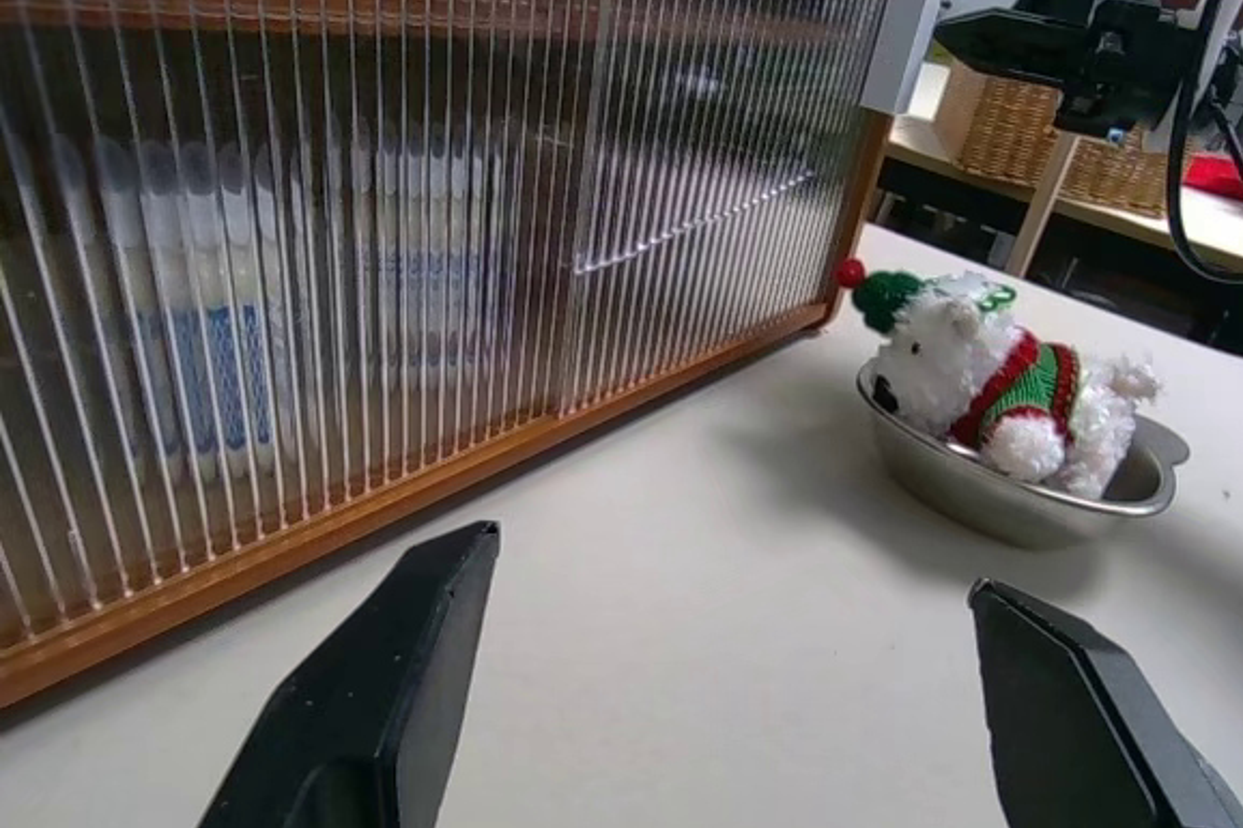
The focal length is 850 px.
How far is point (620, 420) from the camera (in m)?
0.385
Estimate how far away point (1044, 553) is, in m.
0.363
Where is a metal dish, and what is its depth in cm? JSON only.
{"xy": [943, 474], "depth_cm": 35.9}
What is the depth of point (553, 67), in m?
0.254
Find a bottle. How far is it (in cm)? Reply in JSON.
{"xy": [160, 194], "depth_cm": 18.4}
